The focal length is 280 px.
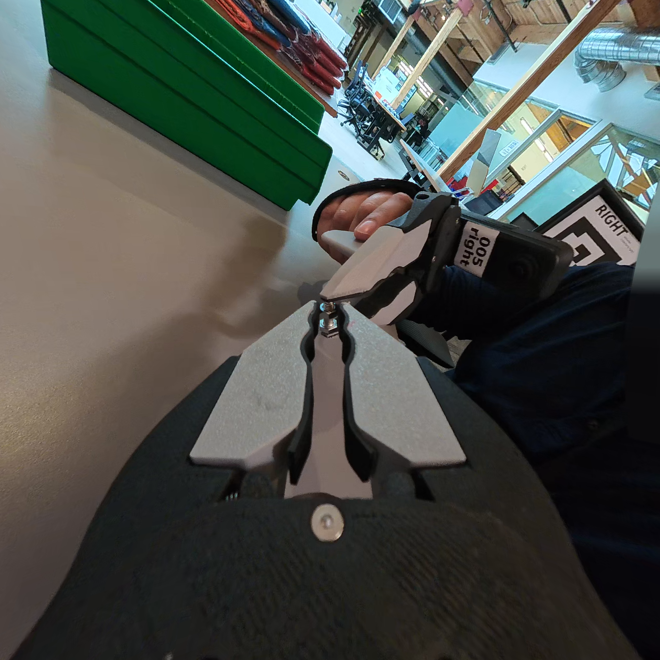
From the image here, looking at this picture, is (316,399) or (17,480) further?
(316,399)

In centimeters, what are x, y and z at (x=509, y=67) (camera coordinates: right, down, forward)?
(313.8, -458.8, 484.6)

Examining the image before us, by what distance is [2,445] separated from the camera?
4.56 inches

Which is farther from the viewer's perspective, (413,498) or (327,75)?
(327,75)

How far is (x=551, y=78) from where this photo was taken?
13.463ft

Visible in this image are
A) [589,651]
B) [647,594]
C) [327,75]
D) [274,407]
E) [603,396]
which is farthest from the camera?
[327,75]

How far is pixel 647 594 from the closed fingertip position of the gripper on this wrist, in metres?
0.34

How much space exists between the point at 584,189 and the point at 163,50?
17.464ft

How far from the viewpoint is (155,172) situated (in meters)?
0.27

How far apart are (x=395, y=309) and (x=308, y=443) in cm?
14.5

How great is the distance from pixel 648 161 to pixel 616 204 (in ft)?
14.94

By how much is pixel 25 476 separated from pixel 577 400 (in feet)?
1.46

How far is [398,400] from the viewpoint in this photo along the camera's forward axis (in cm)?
7.9

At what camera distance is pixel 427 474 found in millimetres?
62

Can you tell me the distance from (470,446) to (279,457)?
4.7cm

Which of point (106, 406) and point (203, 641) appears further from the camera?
point (106, 406)

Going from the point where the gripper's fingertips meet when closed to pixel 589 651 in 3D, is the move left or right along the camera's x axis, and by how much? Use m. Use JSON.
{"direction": "right", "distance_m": 0.036}

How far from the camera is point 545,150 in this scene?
4447 mm

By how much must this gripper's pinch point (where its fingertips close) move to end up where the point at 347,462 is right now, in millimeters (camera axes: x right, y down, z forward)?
(14, 116, 60)

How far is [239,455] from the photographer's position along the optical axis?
0.212 feet

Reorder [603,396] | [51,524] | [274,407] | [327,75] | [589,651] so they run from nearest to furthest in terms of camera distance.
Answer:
1. [589,651]
2. [274,407]
3. [51,524]
4. [603,396]
5. [327,75]

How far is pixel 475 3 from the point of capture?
196.69 inches

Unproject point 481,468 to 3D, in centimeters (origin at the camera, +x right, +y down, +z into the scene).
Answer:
(3.4, 3.1, 6.2)

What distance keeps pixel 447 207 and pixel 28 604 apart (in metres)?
0.29

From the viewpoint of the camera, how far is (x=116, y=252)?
19.8cm

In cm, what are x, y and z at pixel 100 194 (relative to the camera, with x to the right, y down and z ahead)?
(-18.2, -10.8, 21.9)

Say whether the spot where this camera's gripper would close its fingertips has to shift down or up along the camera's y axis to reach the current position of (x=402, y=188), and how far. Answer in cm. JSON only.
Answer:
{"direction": "up", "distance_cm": 10.7}
